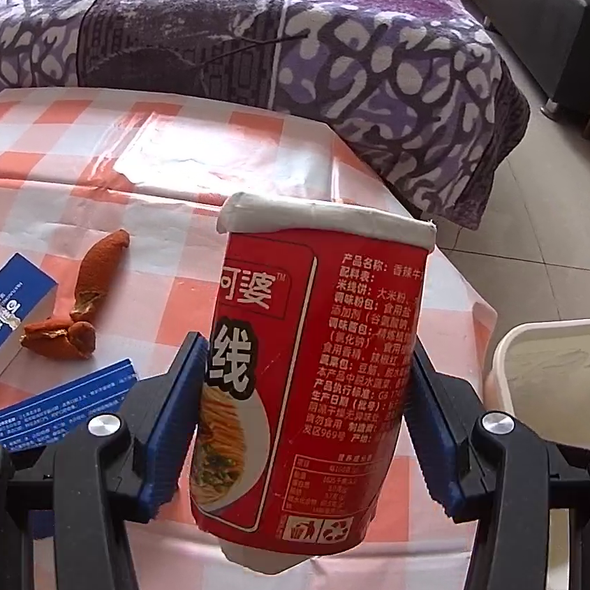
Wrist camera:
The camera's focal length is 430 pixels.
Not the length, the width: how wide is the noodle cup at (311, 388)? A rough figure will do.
roughly 0.05 meters
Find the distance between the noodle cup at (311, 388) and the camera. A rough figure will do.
roughly 0.09 meters
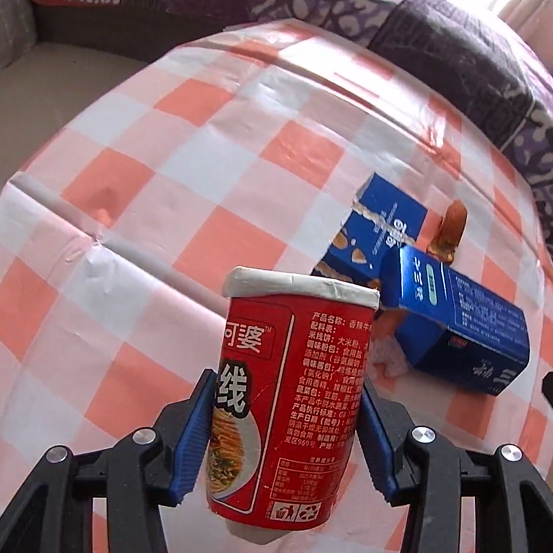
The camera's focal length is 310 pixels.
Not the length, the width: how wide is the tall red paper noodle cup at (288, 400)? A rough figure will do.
roughly 0.05 meters
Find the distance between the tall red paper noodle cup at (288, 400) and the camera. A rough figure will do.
roughly 0.09 meters
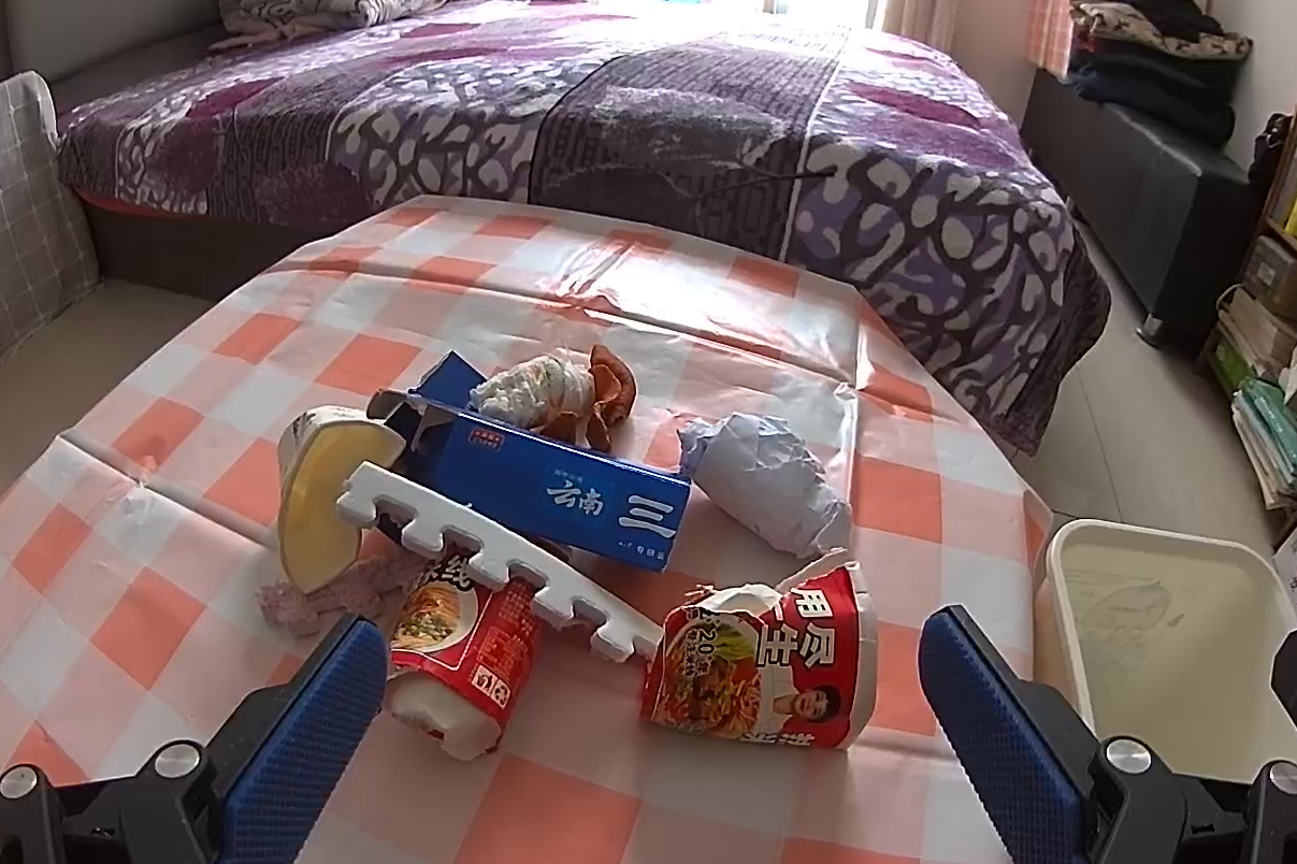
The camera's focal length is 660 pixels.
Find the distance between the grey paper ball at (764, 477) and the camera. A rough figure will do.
roughly 0.29 meters
